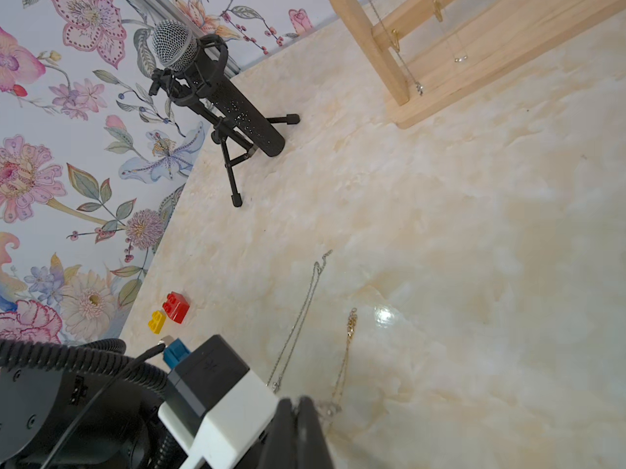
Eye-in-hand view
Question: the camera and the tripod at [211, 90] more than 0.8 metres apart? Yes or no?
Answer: No.

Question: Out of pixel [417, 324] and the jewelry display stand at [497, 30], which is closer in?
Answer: That would be pixel [417, 324].

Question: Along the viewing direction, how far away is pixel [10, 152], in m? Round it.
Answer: 0.58 metres or so.

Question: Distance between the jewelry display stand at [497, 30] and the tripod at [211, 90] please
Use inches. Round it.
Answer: I get 12 inches.

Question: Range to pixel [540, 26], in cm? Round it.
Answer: About 31 centimetres.

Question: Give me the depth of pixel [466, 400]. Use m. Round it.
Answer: Close to 0.25 metres.

